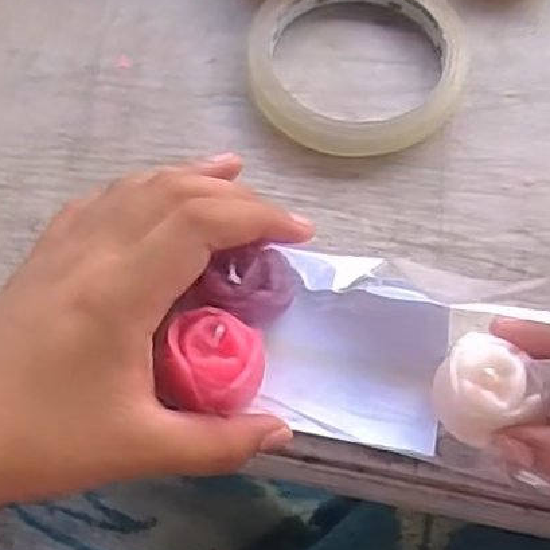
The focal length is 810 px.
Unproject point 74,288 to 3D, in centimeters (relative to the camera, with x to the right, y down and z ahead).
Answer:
(-6.4, 0.4, 25.7)

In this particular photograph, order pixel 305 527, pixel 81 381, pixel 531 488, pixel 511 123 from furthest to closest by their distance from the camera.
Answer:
pixel 305 527 → pixel 511 123 → pixel 531 488 → pixel 81 381

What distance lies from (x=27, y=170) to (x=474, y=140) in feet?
0.615

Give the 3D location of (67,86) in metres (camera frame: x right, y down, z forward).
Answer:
(-0.092, -0.083, 0.353)

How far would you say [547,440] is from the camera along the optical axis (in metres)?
0.256

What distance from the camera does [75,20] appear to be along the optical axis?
36.9 centimetres

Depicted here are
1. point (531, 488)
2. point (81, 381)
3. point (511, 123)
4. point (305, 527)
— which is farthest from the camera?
point (305, 527)

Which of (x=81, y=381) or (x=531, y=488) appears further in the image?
(x=531, y=488)

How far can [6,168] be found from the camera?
1.103 ft

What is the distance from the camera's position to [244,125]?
0.344 m

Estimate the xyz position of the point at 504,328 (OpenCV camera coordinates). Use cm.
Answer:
(7.6, 1.8, 27.2)

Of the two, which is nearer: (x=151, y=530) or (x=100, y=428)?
(x=100, y=428)

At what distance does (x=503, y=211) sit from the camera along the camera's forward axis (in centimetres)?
32.7

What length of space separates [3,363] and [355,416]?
125 mm

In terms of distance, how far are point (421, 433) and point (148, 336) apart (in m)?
0.104

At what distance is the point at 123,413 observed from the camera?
25.5 cm

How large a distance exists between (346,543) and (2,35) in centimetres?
35.3

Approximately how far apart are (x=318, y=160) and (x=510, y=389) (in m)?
0.127

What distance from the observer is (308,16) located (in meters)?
0.367

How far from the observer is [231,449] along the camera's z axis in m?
0.270

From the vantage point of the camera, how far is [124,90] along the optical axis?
352mm

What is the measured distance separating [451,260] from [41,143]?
0.177 meters

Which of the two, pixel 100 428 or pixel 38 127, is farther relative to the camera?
pixel 38 127
